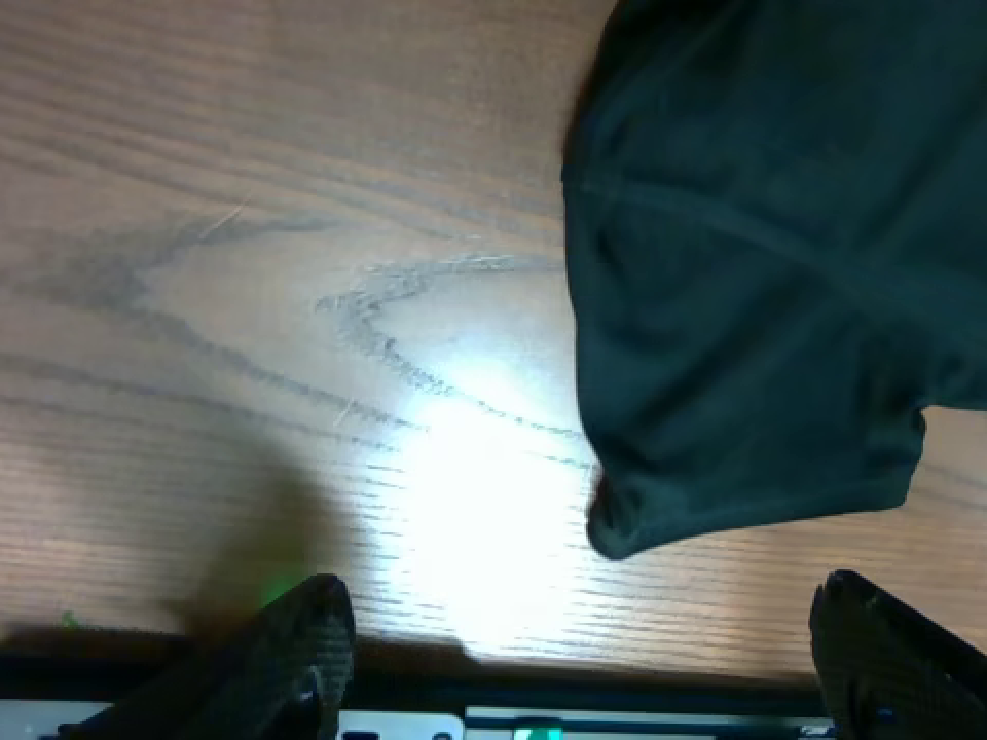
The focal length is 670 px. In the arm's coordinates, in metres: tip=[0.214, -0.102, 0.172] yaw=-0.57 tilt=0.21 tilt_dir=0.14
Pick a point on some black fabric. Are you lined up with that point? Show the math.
Black fabric: at (901, 192)
Spot straight below the gripper: (507, 313)
Gap right in the image: about 0.161 m
Gap up in the image: about 0.049 m
Image right, in the arm's axes = (cos(yaw), sin(yaw)) = (cos(-0.57), sin(-0.57)) = (0.842, -0.540)
Image up, in the arm's axes = (-sin(yaw), cos(yaw)) = (0.540, 0.842)
Move = gap right * image right + gap up * image up = 0.161 * (0.842, -0.540) + 0.049 * (0.540, 0.842) = (0.162, -0.046) m
Goal = tip + move = (0.214, -0.102) + (0.162, -0.046) = (0.376, -0.148) m
Distance to move = sqrt(0.162^2 + (-0.046)^2) = 0.168 m
Lined up (within 0.02 m)? 0.168 >= 0.02, so no
